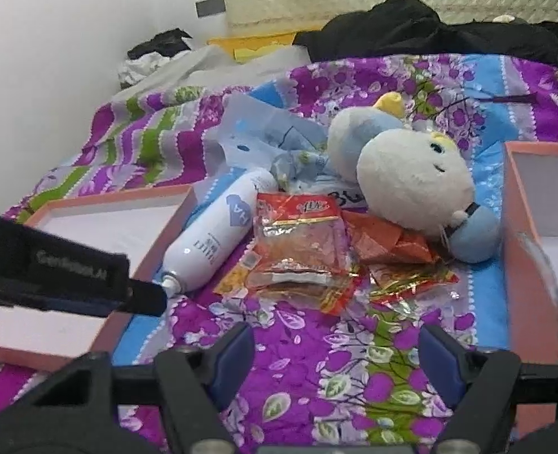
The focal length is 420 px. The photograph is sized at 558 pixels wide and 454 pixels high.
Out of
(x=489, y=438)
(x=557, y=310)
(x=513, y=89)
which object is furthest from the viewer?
(x=513, y=89)

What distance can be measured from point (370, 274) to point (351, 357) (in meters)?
0.114

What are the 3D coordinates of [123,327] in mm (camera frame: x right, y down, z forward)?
(-169, 105, 420)

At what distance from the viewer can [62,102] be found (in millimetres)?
1508

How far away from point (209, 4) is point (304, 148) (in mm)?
1781

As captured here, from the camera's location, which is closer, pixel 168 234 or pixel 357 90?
pixel 168 234

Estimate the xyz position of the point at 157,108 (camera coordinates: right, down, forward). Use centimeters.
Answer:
(-28.3, -26.8, 91.0)

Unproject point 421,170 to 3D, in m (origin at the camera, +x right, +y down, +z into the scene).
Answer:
(0.137, -0.055, 0.386)

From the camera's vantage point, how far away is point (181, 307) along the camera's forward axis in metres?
0.416

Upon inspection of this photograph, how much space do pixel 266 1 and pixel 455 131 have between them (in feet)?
5.127

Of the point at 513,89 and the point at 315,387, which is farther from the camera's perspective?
the point at 513,89

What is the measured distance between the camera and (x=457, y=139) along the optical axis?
0.607 meters

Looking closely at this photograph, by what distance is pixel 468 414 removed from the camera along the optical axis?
0.063 m

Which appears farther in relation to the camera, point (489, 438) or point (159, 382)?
point (159, 382)

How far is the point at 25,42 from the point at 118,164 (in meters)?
0.906

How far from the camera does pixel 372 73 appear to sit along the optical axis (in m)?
0.661

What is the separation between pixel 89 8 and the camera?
5.143 ft

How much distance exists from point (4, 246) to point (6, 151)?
146.2 centimetres

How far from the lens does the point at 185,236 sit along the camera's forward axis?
0.471 metres

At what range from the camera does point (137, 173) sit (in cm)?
81.6

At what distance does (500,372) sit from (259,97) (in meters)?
0.708

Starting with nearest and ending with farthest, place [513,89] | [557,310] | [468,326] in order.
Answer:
1. [557,310]
2. [468,326]
3. [513,89]

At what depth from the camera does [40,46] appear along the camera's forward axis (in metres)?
1.341
